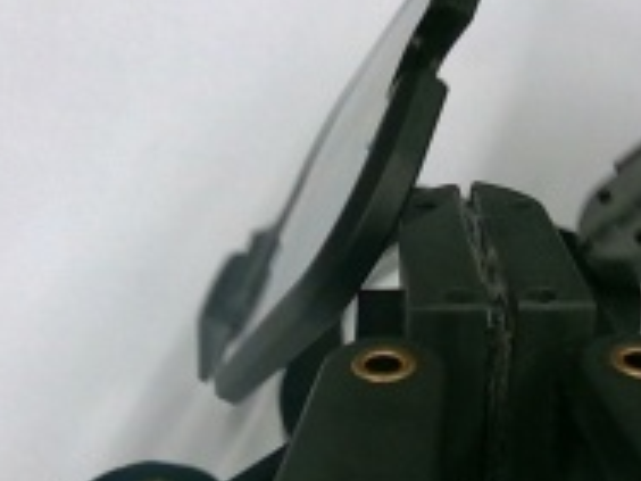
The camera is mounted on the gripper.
Question: So how far away from us is the spot at pixel (557, 394) in this picture?
Answer: The range from the camera to the spot at pixel (557, 394) is 3.2 in.

Question: Tell me if the spot at pixel (35, 462) is farther away than the spot at pixel (482, 196). Return a boolean.
Answer: true

Question: I'd like the distance from the camera to the spot at pixel (148, 80).
Answer: The camera depth at the spot at pixel (148, 80) is 12.2 in.

Question: How far away does the spot at pixel (499, 250) sit from the point where this was shot?
Answer: From where the picture was taken, the spot at pixel (499, 250) is about 3.7 in away.

Question: How far away from the viewer does the spot at pixel (366, 387) sit?
Answer: The distance from the camera to the spot at pixel (366, 387) comes out to 2.9 in.

Question: Judging from the image, how far is the spot at pixel (35, 462) from the spot at pixel (482, 196)?
Answer: Going straight from the spot at pixel (35, 462) to the spot at pixel (482, 196) covers 6.7 in.

